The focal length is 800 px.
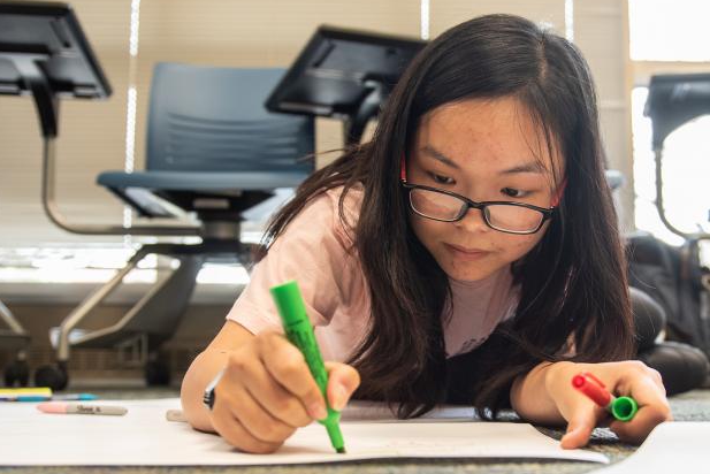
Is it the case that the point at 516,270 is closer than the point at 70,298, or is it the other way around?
the point at 516,270

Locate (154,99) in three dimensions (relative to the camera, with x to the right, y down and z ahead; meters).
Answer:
(-0.56, -0.39, 2.36)

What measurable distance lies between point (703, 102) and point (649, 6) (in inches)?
41.0

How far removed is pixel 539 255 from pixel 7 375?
5.59 ft

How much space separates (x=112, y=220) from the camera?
2.76m

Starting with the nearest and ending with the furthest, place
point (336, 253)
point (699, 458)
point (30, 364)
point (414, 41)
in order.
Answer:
1. point (699, 458)
2. point (336, 253)
3. point (414, 41)
4. point (30, 364)

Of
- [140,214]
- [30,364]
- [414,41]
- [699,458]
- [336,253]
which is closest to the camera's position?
[699,458]

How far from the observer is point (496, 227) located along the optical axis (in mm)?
730

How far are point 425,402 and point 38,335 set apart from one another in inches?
86.4

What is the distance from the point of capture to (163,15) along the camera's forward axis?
2.90 m

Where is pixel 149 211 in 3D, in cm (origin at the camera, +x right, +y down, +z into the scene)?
(-55, -7, 223)

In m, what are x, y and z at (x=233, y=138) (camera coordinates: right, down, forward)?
(-0.34, -0.28, 2.34)

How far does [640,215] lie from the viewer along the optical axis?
2696 mm

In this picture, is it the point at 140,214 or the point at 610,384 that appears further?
the point at 140,214

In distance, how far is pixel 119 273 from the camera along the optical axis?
6.97 feet

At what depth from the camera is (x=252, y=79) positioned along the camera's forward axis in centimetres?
241

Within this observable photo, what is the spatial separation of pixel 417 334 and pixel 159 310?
149 cm

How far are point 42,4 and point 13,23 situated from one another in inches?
5.2

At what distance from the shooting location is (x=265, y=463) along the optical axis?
474 mm

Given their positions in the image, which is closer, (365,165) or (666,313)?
(365,165)

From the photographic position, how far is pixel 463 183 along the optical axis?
2.39 feet

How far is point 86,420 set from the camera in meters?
0.79

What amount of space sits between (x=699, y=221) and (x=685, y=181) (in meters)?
0.31
